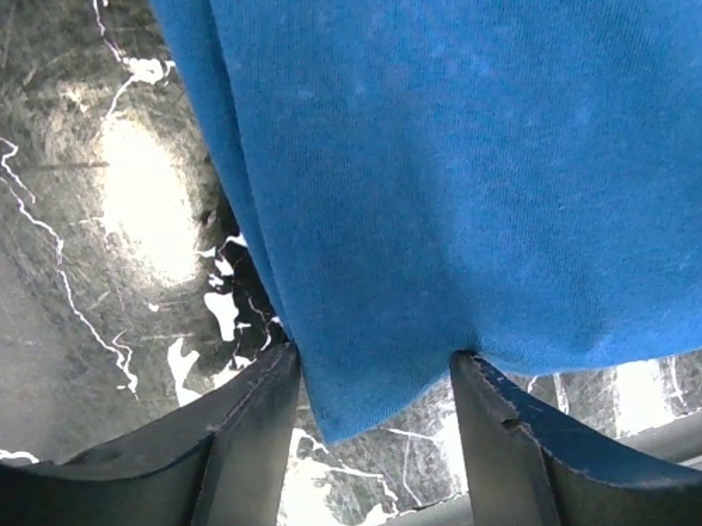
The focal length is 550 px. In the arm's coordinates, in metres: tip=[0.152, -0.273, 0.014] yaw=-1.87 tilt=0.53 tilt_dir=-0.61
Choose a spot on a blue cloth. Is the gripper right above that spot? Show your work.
Blue cloth: at (548, 163)
Spot straight below the gripper: (372, 364)
Gap right in the image ≈ 0.042 m
Gap up in the image ≈ 0.054 m
Image right, in the arm's axes = (cos(yaw), sin(yaw)) = (cos(-1.87), sin(-1.87)) = (-0.295, -0.956)
Image up, in the arm's axes = (-sin(yaw), cos(yaw)) = (0.956, -0.295)
Move = gap right × image right + gap up × image up = 0.042 × (-0.295, -0.956) + 0.054 × (0.956, -0.295) = (0.039, -0.056) m
Goal = tip + move = (0.152, -0.273) + (0.039, -0.056) = (0.191, -0.329) m
Length of the move = √(0.039² + (-0.056)²) = 0.068 m
Lined up (within 0.02 m)? 0.068 ≥ 0.02, so no
